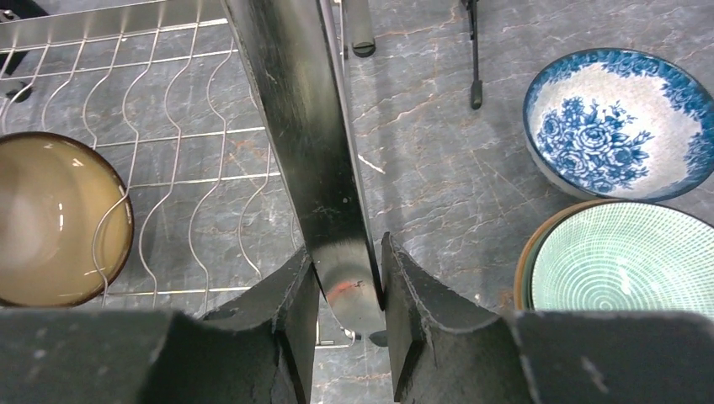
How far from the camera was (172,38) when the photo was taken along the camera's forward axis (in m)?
0.400

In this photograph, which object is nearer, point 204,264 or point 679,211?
point 679,211

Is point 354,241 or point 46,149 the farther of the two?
point 46,149

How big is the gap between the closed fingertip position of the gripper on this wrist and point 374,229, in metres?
0.142

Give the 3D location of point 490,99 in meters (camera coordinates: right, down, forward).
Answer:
(0.119, -0.091, 0.319)

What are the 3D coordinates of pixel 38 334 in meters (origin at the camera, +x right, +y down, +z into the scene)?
(-0.029, 0.012, 0.033)

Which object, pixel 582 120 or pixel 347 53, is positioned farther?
pixel 347 53

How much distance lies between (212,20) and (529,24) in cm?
32.9

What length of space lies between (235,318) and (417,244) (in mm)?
224

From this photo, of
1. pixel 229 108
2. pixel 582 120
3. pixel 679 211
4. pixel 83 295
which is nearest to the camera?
pixel 679 211

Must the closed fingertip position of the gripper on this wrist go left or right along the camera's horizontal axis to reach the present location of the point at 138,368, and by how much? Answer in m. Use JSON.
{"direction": "left", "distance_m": 0.017}

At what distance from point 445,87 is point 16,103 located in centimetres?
45.7

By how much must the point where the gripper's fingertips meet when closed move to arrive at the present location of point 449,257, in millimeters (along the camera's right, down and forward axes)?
(73, 25, 126)

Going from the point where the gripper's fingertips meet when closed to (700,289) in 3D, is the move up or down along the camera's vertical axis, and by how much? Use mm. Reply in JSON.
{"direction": "down", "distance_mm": 30}

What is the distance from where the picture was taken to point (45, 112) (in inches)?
15.13

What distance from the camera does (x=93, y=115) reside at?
374mm

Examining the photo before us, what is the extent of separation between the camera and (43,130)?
14.82 inches

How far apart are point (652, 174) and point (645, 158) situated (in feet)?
0.055

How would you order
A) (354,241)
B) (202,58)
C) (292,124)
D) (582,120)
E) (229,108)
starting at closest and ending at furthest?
(292,124)
(354,241)
(582,120)
(229,108)
(202,58)

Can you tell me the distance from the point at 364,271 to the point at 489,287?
0.183 meters

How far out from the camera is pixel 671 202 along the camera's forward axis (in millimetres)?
268

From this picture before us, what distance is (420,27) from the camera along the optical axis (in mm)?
359

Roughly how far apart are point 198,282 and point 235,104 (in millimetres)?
172

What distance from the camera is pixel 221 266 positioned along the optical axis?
0.974 ft

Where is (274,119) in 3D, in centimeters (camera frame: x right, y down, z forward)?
(-1.9, -2.0, 8.5)

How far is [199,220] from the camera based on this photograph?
314 mm

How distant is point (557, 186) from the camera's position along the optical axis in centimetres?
24.3
